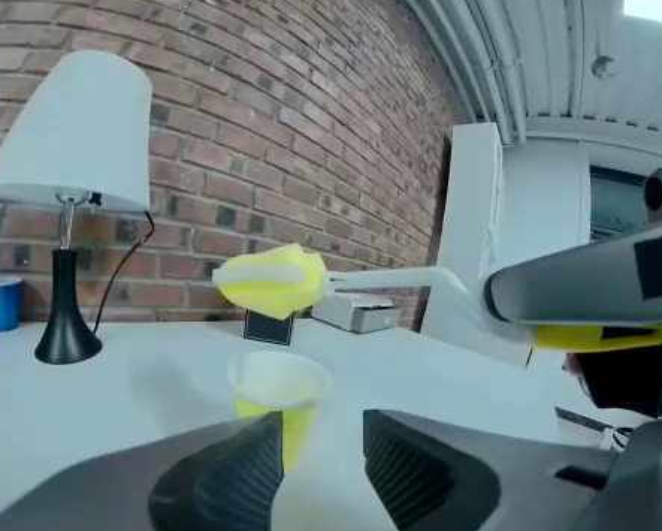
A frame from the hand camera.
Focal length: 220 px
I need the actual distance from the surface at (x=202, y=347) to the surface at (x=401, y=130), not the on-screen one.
108.1 cm.
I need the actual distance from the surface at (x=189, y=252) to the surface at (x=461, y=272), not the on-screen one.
120.5 cm.
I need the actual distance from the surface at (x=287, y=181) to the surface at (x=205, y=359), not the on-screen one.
46.1 cm.
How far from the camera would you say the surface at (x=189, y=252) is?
41.8 cm.
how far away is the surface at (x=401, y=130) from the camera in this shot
93.1 cm.
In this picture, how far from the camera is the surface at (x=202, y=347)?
31.2 cm.
